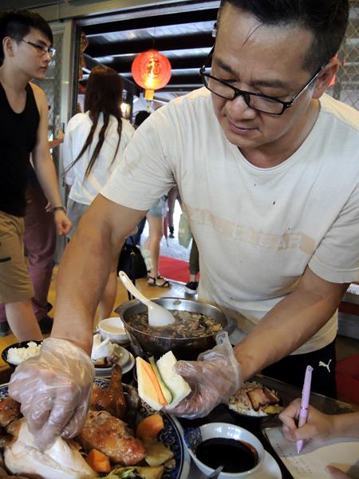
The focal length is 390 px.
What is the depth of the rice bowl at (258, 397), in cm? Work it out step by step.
Edges: (227, 403), (280, 403)
Actual size: about 9.7 cm
Size in pixels = 280 - 227 = 53 px
Depth = focal length * actual size / size in pixels = 390 * 9.7 / 53 = 71.4 cm
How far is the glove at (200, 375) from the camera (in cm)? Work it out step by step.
Edges: (166, 408), (236, 360)
Actual size: about 14.6 cm
Size in pixels = sqrt((236 - 166)^2 + (408 - 360)^2) = 85 px
Depth = focal length * actual size / size in pixels = 390 * 14.6 / 85 = 67.0 cm
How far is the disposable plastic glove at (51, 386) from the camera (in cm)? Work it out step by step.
Edges: (46, 338), (46, 448)
Actual size: about 15.3 cm
Size in pixels = 448 - 338 = 110 px
Depth = focal length * actual size / size in pixels = 390 * 15.3 / 110 = 54.2 cm
